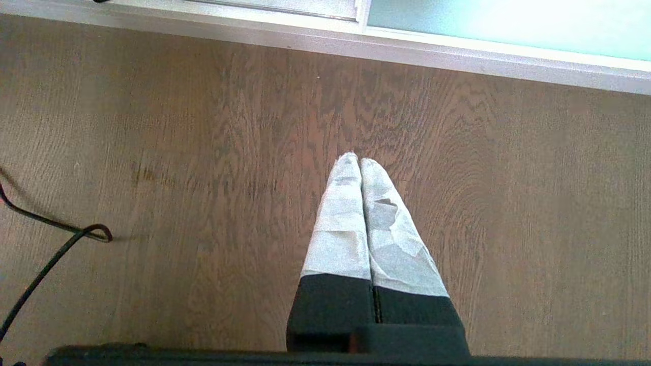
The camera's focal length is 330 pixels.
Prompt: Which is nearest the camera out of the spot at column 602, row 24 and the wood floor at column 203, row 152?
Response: the spot at column 602, row 24

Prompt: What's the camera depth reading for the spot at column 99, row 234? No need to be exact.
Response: 23 inches

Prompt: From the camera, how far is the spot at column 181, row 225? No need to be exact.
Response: 23 inches

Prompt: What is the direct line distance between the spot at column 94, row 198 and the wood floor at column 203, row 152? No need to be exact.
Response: 8 inches

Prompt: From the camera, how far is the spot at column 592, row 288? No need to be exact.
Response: 23 inches

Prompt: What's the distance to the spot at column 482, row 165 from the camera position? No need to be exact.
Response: 23 inches

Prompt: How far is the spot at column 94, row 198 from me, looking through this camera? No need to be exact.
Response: 23 inches

